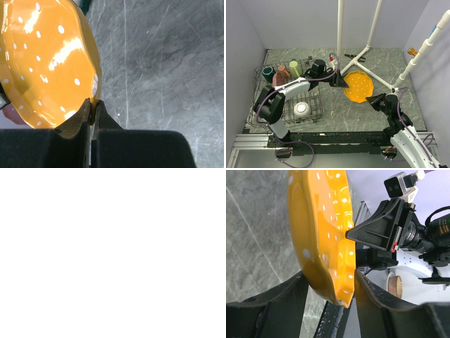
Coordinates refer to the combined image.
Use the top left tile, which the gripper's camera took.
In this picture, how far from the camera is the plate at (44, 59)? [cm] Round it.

18

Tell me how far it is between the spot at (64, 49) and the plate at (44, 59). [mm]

44

